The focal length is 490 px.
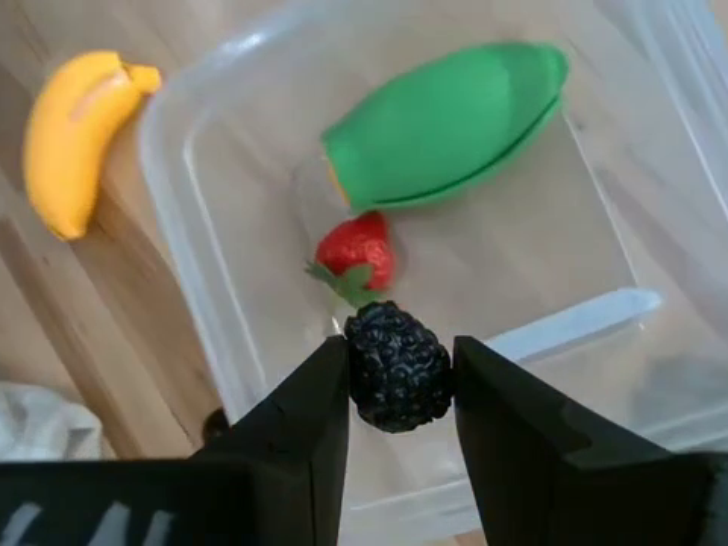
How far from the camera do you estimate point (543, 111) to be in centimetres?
17.0

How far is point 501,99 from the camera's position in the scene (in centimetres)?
16.4

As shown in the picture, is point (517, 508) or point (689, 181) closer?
point (517, 508)

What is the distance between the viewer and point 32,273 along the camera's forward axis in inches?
10.67

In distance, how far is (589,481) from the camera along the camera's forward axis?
5.2 centimetres

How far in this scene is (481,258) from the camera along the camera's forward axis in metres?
0.204

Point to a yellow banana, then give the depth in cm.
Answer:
(78, 129), 23.2 cm

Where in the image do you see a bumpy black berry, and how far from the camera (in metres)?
(398, 366), 0.097 metres

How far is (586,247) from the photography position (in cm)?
19.3

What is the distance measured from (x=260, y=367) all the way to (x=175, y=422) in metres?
0.058

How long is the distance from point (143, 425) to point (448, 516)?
15.9 cm

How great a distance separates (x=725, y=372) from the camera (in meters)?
0.181

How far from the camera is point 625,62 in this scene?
18.7cm

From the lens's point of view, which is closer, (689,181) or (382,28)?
(689,181)

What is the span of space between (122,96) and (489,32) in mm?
172

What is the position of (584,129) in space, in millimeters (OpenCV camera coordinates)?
(86, -56, 192)

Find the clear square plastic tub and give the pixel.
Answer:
(715, 273)

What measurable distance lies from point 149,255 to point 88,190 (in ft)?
0.145

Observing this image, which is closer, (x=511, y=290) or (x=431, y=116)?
(x=431, y=116)

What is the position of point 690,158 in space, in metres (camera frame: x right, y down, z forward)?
(0.122, -0.043, 0.183)

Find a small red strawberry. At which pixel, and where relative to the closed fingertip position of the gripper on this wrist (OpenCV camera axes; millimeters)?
(358, 254), offset (-12, -26, 77)
